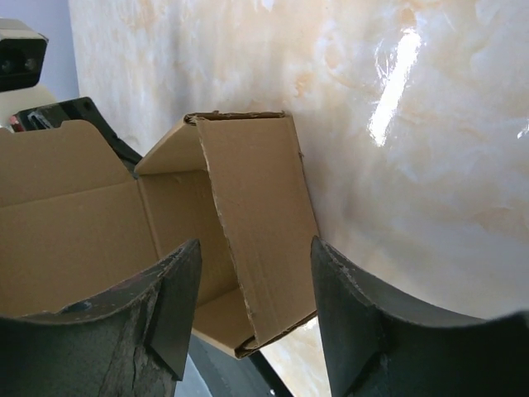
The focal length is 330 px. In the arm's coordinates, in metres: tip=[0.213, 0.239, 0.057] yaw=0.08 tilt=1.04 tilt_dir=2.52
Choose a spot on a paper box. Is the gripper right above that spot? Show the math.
Paper box: pixel (223, 178)
Spot straight below the gripper: (256, 245)
Offset right in the picture ≈ -0.015 m
Offset up in the picture ≈ 0.030 m
Picture right, in the arm's axes = (cos(yaw), sin(yaw)) = (cos(0.08), sin(0.08)) = (0.997, 0.080)
Picture up, in the arm's axes = (-sin(yaw), cos(yaw)) = (-0.080, 0.997)
Move = offset right * picture right + offset up * picture up = -0.015 * (0.997, 0.080) + 0.030 * (-0.080, 0.997) = (-0.017, 0.029) m
Target = tip + move = (0.213, 0.239) + (-0.017, 0.029) = (0.196, 0.268) m
Distance to move = sqrt((-0.017)^2 + 0.029^2) = 0.034 m
Lined up (within 0.02 m)? 0.034 >= 0.02, so no
